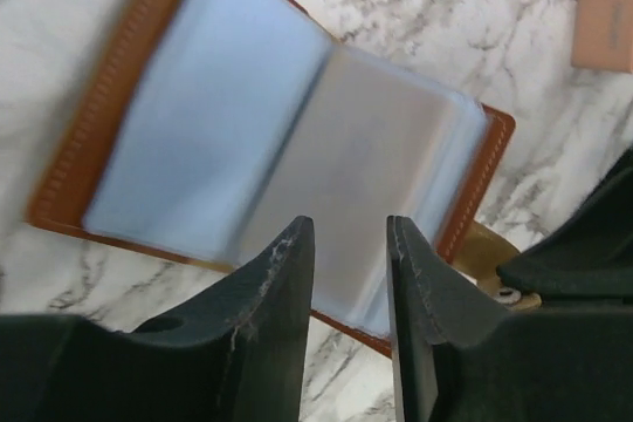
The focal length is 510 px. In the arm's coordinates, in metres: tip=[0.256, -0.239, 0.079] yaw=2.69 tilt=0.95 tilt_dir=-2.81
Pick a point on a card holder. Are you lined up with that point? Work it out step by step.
Card holder: at (71, 177)
Spot straight below the gripper: (239, 182)
Gap right in the picture ≈ -0.055 m
Gap up in the picture ≈ 0.013 m
Picture right, in the arm's axes = (cos(yaw), sin(yaw)) = (cos(2.69), sin(2.69)) = (-0.900, 0.436)
Picture up, in the arm's axes = (-sin(yaw), cos(yaw)) = (-0.436, -0.900)
Move = gap right × picture right + gap up × picture up = -0.055 × (-0.900, 0.436) + 0.013 × (-0.436, -0.900) = (0.044, -0.036) m
New position = tip + move = (0.256, -0.239) + (0.044, -0.036) = (0.300, -0.275) m
Length of the move = √(0.044² + (-0.036)²) = 0.057 m
Lined up (within 0.02 m)? 0.057 ≥ 0.02, so no
